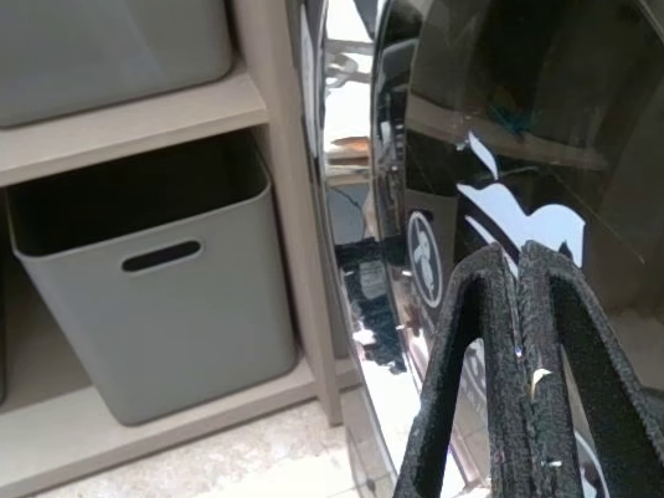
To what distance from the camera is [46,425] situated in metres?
1.024

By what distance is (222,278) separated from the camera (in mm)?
893

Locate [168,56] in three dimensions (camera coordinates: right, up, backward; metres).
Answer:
(-0.147, 0.173, -0.769)

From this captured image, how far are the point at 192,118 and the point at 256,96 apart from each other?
2.45 inches

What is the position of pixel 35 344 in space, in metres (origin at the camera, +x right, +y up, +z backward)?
(-0.388, -0.130, -1.111)

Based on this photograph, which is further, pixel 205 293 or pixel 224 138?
pixel 224 138

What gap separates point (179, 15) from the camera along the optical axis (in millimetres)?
748

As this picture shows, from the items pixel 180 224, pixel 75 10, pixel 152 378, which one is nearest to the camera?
pixel 75 10

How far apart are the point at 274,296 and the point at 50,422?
33.2cm

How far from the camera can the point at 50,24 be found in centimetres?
71.9

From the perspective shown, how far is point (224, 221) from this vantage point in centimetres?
84.6

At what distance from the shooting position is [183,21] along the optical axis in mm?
752

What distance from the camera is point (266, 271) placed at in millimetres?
907

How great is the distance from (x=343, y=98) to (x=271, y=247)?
0.425 metres

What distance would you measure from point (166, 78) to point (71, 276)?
0.711 ft

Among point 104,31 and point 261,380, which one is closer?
point 104,31

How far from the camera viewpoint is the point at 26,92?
0.754 metres

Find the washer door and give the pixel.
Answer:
(643, 221)
